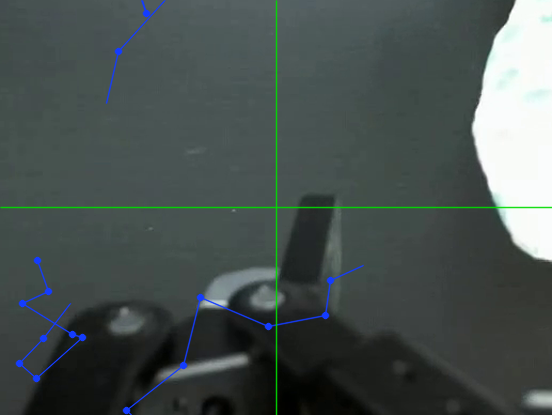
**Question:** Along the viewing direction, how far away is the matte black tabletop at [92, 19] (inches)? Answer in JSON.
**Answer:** {"estimate_in": 16.2}

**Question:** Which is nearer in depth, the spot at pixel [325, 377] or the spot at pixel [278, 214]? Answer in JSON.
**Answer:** {"estimate": "spot at pixel [325, 377]"}

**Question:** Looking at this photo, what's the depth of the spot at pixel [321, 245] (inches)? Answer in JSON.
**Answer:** {"estimate_in": 5.3}

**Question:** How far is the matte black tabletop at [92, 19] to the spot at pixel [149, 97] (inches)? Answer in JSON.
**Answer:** {"estimate_in": 1.9}

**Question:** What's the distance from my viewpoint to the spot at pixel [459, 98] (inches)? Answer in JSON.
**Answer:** {"estimate_in": 15.3}

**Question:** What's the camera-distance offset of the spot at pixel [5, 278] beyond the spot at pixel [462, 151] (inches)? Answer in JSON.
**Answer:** {"estimate_in": 3.1}

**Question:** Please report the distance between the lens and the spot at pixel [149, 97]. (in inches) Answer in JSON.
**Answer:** {"estimate_in": 16.6}

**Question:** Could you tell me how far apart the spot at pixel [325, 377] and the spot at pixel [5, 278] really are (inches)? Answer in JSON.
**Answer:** {"estimate_in": 16.3}

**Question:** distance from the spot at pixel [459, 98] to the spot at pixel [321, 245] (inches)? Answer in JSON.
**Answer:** {"estimate_in": 10.8}

